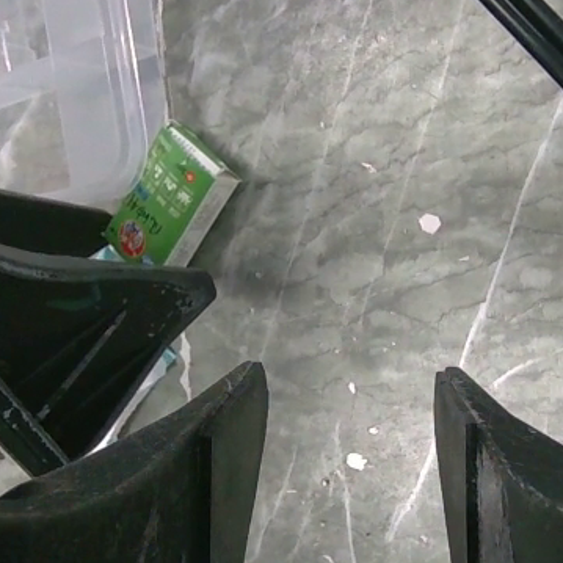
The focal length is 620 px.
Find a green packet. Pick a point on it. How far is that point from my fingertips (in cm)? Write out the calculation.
Where the fingertips would meet: at (361, 374), depth ≈ 14.9 cm
Green packet: at (182, 190), depth ≈ 23.1 cm
Forward = object depth - fingertip depth = 23.1 - 14.9 = 8.2 cm
Right of the fingertips ≈ -6.9 cm
Down from the fingertips ≈ -6.0 cm
Total distance = √(forward² + right² + down²) = √(8.2² + (-6.9)² + (-6.0)²) = 12.3 cm
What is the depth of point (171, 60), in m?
0.25
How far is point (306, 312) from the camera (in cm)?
23.7
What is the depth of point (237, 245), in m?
0.25
